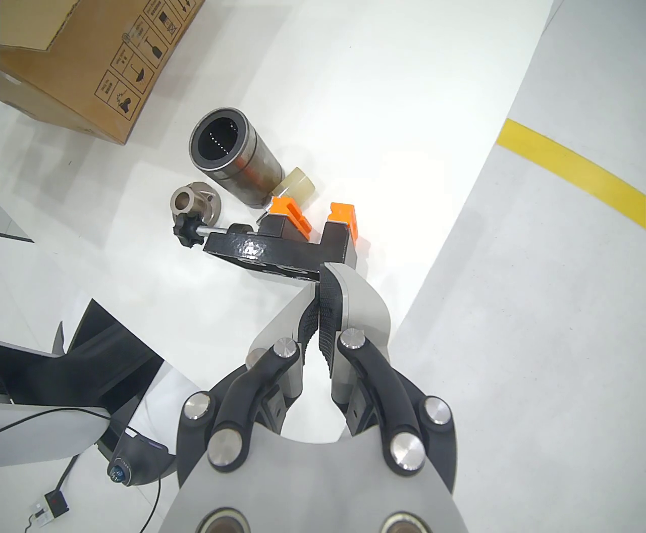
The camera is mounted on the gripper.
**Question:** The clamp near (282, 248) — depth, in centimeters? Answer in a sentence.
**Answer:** The clamp near (282, 248) is at a depth of 16.2 centimeters.

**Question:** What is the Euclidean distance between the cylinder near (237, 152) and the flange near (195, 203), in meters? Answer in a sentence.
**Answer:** The estimated distance from the flange near (195, 203) to the cylinder near (237, 152) is 0.088 meters.

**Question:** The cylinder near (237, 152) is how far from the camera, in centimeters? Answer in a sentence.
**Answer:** The range from the camera to the cylinder near (237, 152) is 16.9 centimeters.

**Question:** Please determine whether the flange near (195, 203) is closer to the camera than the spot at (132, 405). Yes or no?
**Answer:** yes

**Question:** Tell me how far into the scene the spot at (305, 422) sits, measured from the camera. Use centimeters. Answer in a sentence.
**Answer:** The z-distance from the camera to the spot at (305, 422) is 20.4 centimeters.

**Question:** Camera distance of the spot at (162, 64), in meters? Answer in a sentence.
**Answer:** The z-distance from the camera to the spot at (162, 64) is 0.295 meters.

